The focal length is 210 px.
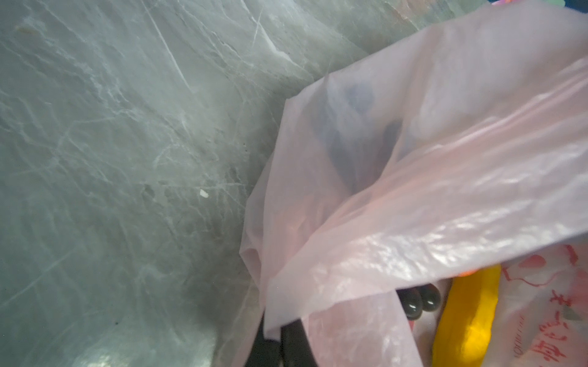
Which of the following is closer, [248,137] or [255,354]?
[255,354]

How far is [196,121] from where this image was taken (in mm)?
137

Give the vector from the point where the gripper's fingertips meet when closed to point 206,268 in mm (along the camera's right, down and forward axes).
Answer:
(-46, -4, 31)

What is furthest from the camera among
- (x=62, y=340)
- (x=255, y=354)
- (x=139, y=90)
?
(x=139, y=90)

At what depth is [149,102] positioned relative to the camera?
0.423ft

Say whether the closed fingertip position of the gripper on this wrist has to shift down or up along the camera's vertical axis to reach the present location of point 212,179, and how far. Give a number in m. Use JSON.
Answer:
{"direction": "up", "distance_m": 0.054}

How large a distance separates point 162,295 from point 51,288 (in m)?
0.05

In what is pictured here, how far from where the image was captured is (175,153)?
0.13m

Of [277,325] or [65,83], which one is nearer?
[277,325]

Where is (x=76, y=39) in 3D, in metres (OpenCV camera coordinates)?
(-0.122, -0.080, 0.121)

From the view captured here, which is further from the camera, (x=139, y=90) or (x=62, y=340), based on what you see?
(x=139, y=90)

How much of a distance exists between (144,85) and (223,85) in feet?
0.16

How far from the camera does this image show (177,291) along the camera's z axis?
118mm

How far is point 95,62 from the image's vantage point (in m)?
0.12

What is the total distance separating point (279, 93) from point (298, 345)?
15.1cm

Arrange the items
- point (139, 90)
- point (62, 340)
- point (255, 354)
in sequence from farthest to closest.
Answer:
point (139, 90)
point (62, 340)
point (255, 354)

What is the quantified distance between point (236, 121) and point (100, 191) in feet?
0.29

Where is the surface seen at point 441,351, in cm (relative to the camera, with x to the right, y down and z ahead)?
(11.8, 11.6, 15.3)

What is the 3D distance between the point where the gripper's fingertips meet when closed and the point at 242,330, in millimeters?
52

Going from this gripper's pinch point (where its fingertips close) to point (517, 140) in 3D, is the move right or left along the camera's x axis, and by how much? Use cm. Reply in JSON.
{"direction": "right", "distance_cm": 5.7}

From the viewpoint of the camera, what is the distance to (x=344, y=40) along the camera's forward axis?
197mm

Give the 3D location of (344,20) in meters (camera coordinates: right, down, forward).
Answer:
(0.059, -0.151, 0.201)

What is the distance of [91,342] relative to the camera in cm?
10.2

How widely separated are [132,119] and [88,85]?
2.8 cm

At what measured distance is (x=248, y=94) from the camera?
153 millimetres

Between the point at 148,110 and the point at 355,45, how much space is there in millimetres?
191

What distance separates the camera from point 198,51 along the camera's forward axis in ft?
0.48
